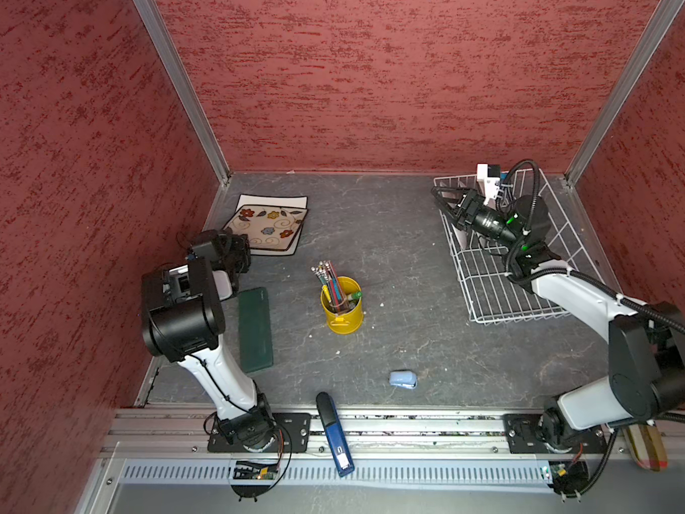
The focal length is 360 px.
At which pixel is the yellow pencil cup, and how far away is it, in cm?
(347, 322), 82.7 cm
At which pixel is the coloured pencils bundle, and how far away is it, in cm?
(338, 299), 84.2 cm
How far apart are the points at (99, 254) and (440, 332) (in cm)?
75.8
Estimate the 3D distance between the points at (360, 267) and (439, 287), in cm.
22.3
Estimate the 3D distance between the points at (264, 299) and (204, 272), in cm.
40.1
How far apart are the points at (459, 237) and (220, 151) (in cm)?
82.9
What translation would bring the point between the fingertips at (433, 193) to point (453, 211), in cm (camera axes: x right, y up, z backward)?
2.6, -3.7, 7.7
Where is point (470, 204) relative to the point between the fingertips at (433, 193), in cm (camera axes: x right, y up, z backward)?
6.0, -2.4, 7.6
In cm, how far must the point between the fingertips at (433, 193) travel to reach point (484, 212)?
11.6
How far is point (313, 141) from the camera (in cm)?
118.0
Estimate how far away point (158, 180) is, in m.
0.926
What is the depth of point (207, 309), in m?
0.513
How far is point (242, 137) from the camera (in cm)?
117.3
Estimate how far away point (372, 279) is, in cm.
99.2
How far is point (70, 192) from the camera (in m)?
0.655
